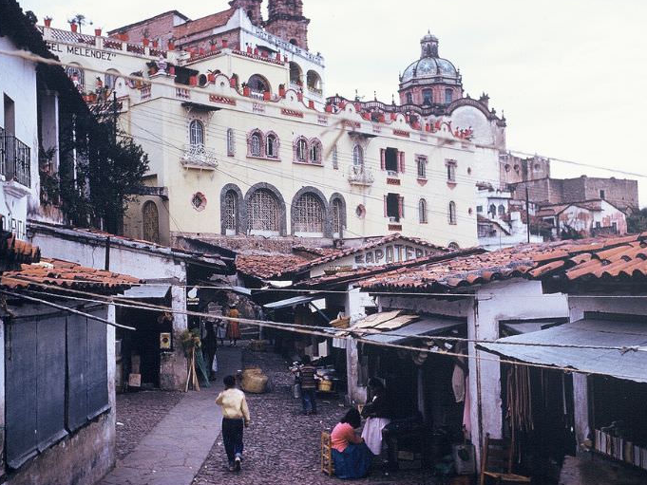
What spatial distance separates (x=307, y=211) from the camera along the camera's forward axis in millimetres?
37787

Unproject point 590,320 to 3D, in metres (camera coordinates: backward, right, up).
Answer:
(-8.14, 3.17, -0.92)

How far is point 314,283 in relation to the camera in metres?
18.6

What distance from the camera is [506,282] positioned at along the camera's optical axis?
35.2 feet

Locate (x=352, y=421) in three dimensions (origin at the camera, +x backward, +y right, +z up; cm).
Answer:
(-1169, 49, -306)

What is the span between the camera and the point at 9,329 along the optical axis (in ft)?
23.8

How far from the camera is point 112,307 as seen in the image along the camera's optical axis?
1163cm

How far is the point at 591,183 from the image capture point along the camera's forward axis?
227ft

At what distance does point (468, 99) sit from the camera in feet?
209

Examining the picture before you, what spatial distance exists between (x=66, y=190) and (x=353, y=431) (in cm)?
1125

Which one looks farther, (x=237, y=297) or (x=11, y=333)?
(x=237, y=297)

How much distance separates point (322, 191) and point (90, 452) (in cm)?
2864

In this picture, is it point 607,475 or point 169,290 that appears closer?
point 607,475

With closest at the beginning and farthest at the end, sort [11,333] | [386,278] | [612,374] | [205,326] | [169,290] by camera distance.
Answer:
1. [612,374]
2. [11,333]
3. [386,278]
4. [169,290]
5. [205,326]

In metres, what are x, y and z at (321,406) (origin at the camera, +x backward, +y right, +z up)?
(-17.79, -0.05, -4.27)

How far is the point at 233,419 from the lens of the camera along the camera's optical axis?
38.4ft

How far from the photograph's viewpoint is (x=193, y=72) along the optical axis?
39.6m

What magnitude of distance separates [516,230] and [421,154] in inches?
538

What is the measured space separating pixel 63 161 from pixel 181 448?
375 inches

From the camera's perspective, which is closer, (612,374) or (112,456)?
(612,374)

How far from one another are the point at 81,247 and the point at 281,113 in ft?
66.2

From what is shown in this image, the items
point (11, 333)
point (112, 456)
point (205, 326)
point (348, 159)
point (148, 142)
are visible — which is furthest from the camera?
point (348, 159)

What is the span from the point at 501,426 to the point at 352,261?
40.0 ft
